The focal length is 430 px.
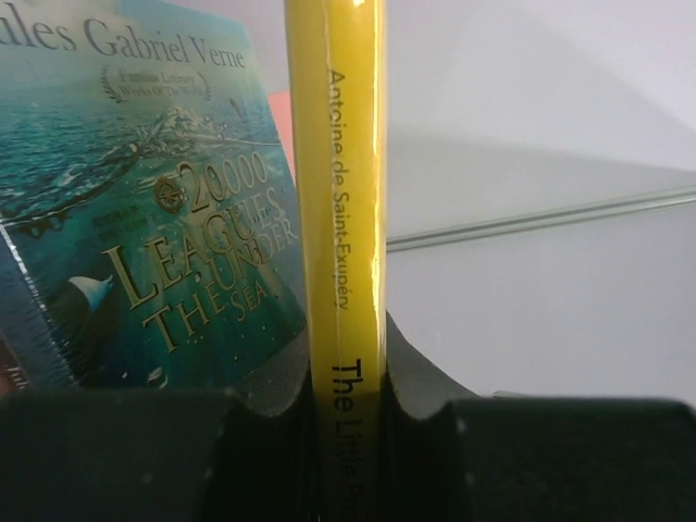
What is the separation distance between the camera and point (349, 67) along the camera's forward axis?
0.213 ft

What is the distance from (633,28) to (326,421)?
59.2 cm

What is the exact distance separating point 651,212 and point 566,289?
0.220 meters

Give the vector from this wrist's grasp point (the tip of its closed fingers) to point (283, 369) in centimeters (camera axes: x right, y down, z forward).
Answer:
(-1.4, 0.4, -5.7)

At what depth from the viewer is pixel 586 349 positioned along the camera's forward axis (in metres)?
0.783

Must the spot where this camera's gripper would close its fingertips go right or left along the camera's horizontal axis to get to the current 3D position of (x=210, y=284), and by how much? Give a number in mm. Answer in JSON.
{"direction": "left", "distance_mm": 50}

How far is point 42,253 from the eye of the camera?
103mm

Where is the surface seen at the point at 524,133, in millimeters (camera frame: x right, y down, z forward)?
(260, -197, 647)

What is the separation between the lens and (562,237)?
0.862m

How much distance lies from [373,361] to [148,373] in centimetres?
7.6

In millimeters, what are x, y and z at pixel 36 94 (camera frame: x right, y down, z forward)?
(-81, -43, 108)

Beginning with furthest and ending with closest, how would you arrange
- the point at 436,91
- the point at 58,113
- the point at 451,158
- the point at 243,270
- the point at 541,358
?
the point at 541,358, the point at 451,158, the point at 436,91, the point at 243,270, the point at 58,113

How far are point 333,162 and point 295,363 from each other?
0.157 feet

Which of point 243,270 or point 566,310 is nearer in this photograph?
point 243,270

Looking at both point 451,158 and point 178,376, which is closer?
point 178,376

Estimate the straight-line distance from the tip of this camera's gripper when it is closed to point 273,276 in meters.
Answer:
0.056

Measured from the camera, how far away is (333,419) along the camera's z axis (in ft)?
0.271

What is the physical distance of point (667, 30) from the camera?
0.485m

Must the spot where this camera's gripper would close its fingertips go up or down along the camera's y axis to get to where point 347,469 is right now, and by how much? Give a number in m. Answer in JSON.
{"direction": "down", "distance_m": 0.023}

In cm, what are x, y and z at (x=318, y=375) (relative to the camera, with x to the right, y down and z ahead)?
(-0.7, 2.1, 8.1)

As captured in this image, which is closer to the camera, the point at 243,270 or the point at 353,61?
the point at 353,61

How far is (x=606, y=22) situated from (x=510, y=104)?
144 millimetres

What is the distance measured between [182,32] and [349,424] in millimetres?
158

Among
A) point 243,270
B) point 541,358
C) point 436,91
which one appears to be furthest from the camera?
point 541,358

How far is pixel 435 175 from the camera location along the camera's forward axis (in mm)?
749

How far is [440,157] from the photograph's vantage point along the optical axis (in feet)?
2.286

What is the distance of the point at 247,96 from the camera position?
7.76 inches
